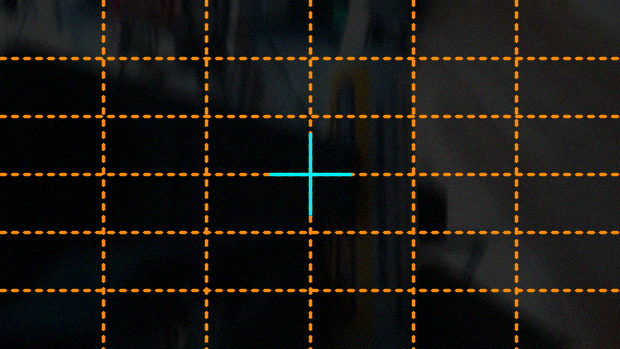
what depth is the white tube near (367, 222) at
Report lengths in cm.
10.1cm
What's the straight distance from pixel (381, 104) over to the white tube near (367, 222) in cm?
2.5cm
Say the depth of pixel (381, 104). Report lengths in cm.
11.0cm
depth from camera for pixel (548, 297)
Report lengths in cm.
39.1cm
